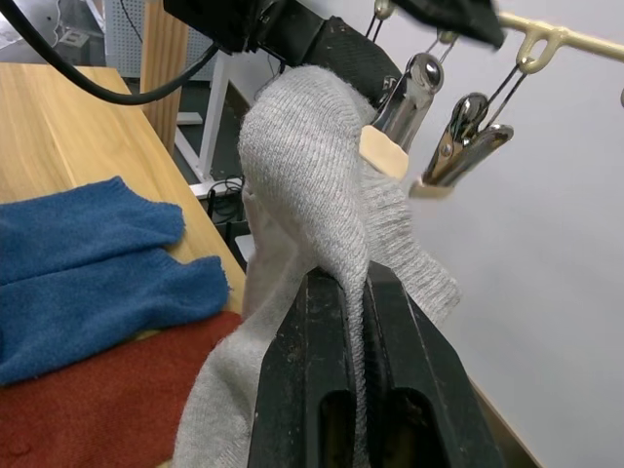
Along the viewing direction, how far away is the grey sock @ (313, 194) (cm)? Its depth is about 8.4 centimeters.
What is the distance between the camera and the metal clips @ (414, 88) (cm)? 13.4 centimeters or so.
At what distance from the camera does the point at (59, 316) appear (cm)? Around 24.4 centimeters.
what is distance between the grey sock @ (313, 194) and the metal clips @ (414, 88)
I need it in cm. It's about 7.5 centimeters.
